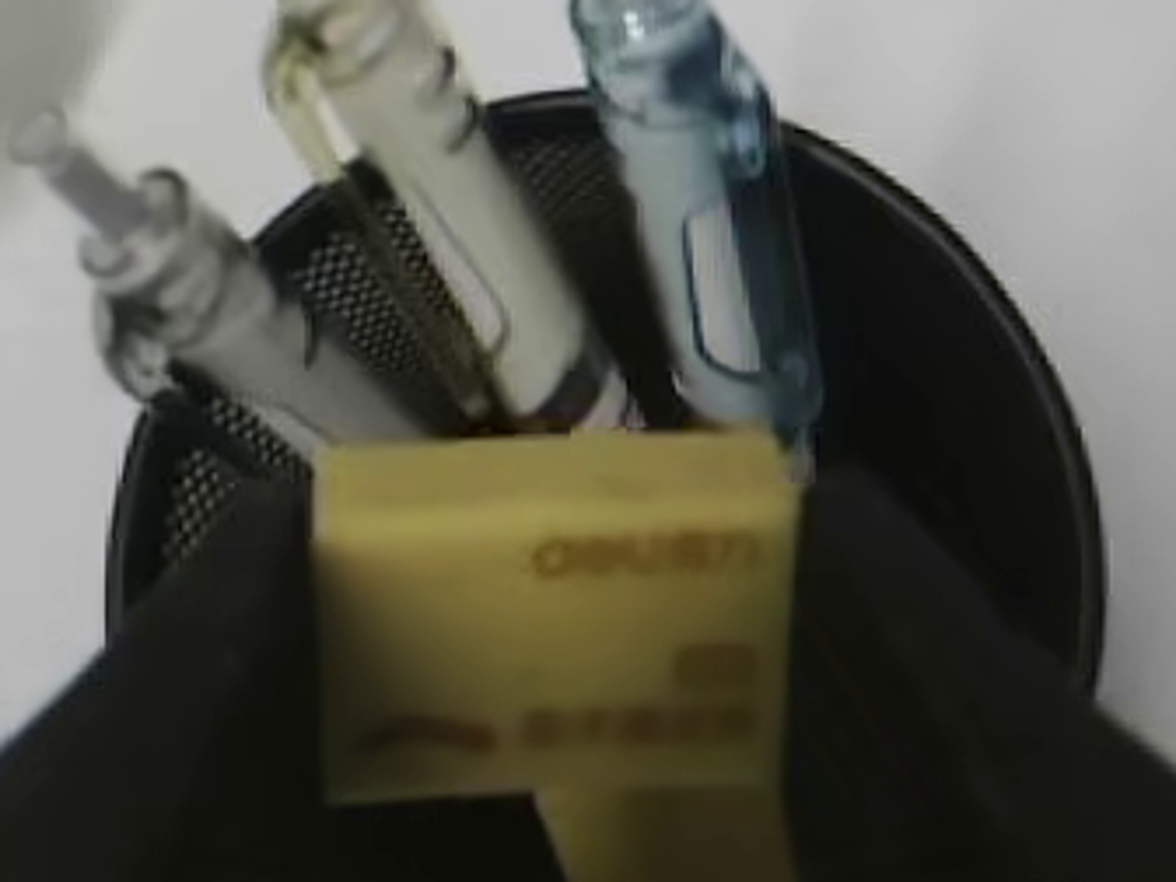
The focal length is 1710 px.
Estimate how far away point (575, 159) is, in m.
0.16
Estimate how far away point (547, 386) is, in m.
0.14
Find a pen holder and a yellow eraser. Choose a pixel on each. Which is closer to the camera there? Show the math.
Pen holder: pixel (992, 421), depth ≈ 15.5 cm
Yellow eraser: pixel (565, 705), depth ≈ 11.4 cm
Compare the depths: 11.4 < 15.5
Answer: yellow eraser
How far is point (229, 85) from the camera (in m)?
0.26
